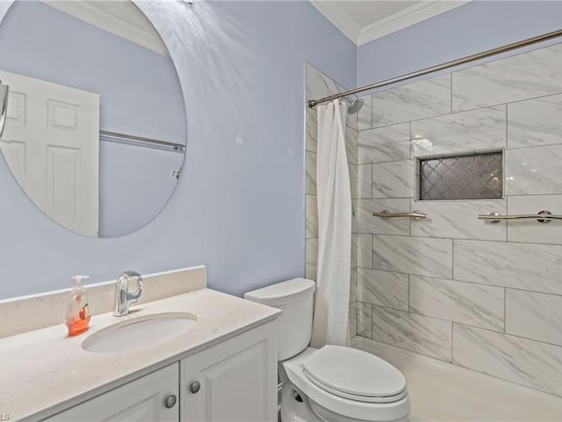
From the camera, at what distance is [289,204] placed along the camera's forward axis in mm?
2033

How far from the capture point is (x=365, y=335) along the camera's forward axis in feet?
8.80

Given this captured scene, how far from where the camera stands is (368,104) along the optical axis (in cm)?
268

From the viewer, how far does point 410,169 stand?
2444 mm

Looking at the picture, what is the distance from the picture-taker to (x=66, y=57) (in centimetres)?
114

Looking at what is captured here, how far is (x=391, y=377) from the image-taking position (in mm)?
1466

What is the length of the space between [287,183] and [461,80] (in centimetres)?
140

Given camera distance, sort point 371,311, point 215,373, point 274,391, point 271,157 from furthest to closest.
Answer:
1. point 371,311
2. point 271,157
3. point 274,391
4. point 215,373

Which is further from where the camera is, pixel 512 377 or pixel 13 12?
pixel 512 377

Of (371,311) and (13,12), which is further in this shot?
(371,311)

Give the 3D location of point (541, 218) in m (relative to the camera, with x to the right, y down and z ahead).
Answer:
(1.51, 0.04, 1.92)

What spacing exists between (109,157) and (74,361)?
2.32 ft

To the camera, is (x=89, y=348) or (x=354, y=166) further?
(x=354, y=166)

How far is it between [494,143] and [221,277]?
1.89 m

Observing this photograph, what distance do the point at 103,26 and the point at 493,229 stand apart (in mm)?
2346

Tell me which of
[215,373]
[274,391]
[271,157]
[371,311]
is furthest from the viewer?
[371,311]

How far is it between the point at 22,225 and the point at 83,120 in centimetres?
41

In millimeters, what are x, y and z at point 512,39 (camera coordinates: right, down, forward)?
(1454, -1080, 2083)

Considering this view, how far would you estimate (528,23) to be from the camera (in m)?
2.03

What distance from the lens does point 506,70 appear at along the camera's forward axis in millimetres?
2091

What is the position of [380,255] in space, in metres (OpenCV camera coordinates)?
(0.78, 0.34, 2.59)

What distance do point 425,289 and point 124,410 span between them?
2.11 m

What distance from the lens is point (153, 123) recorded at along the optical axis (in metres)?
1.37
